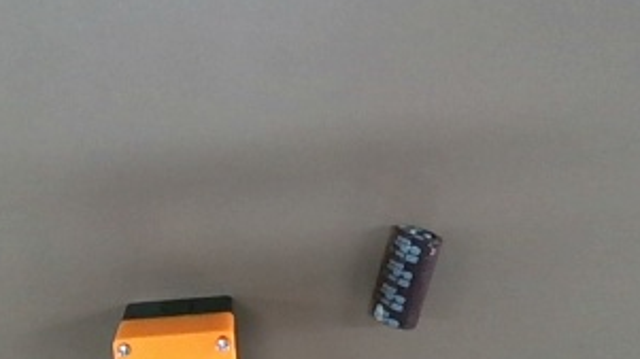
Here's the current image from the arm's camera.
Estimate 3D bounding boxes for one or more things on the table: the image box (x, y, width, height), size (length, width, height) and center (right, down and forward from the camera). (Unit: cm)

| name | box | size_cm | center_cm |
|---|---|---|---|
| black cylindrical capacitor | [372, 225, 70, 104] | [6.4, 2.9, 2.8] | [5.3, 6.1, 53.9] |

